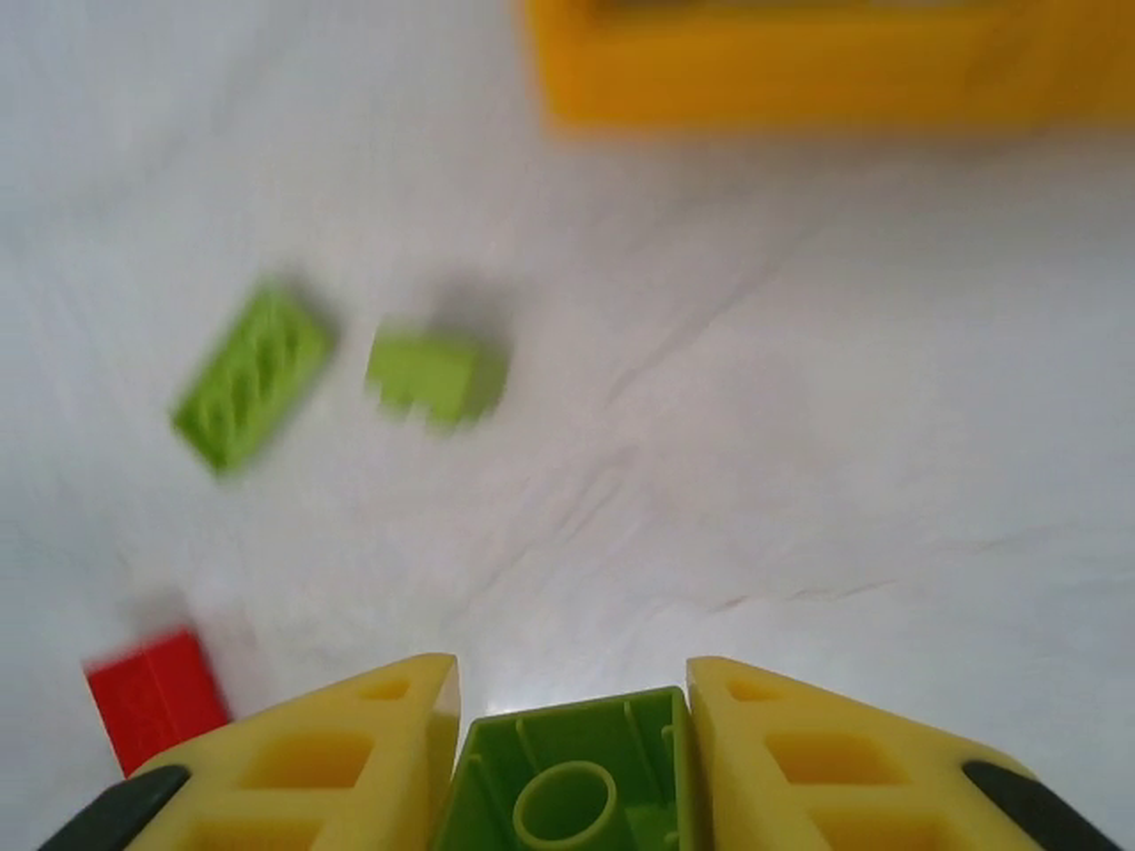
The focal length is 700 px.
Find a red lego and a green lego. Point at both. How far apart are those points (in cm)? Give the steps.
Red lego: at (155, 692), depth ≈ 24.6 cm
Green lego: at (273, 353), depth ≈ 23.6 cm
Offset in the image plane ≈ 12.9 cm
Depth offset = 24.6 - 23.6 = 1.0 cm
Straight-line distance = sqrt(offset in the image plane^2 + depth offset^2) = sqrt(12.9^2 + 1.0^2) = 12.9 cm
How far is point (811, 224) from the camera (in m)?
0.20
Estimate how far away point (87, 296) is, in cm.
27.0
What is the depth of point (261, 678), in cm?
26.0
